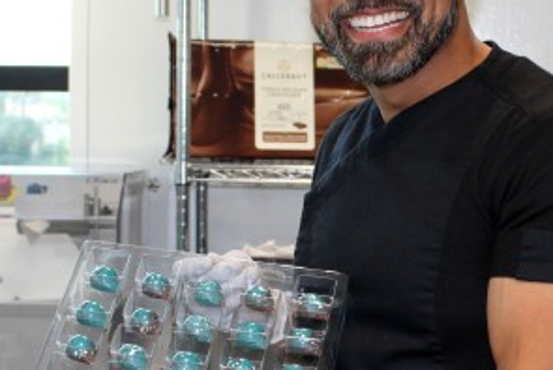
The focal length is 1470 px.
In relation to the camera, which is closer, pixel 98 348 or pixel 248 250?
pixel 98 348

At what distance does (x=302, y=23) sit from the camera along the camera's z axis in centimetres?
344

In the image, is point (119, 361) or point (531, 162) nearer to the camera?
point (531, 162)

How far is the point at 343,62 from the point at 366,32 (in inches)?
2.7

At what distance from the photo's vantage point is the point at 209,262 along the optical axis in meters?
1.92

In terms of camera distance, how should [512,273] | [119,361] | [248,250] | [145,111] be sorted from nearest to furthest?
[512,273] < [119,361] < [248,250] < [145,111]

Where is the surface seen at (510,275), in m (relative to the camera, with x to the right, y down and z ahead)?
(0.24, 0.09, 1.51)

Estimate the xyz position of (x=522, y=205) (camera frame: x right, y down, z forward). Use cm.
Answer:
(26, 2, 152)

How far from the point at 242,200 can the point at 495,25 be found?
0.72 m

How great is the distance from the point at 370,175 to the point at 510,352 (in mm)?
331

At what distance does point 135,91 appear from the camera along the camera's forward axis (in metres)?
3.49

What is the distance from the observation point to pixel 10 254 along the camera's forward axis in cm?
304

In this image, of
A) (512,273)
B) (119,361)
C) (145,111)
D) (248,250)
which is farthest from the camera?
(145,111)

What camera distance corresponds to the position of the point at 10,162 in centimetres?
384

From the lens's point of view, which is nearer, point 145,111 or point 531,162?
point 531,162

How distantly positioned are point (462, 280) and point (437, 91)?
0.25m

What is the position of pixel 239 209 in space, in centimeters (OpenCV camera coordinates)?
(-9, 6, 348)

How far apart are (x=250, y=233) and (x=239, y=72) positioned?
0.57 meters

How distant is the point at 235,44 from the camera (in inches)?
119

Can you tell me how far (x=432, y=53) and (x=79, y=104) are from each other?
1.94 m

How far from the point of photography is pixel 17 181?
310 cm

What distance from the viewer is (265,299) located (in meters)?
1.87

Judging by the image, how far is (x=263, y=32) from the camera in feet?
11.3
